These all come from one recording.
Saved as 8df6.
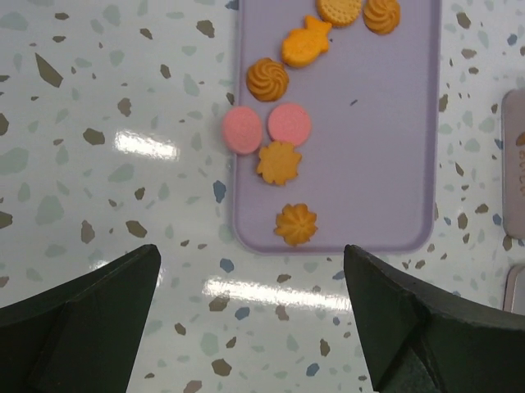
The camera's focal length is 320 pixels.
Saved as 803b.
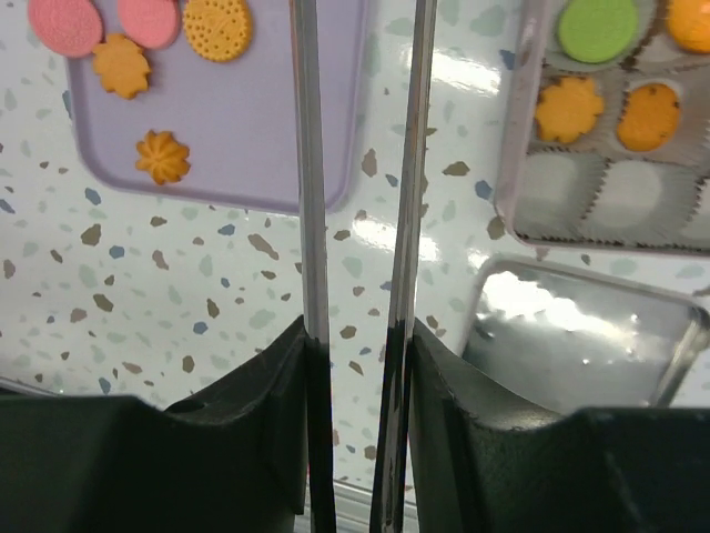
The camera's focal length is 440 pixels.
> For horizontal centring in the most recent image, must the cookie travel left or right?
right
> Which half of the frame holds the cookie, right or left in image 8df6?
right
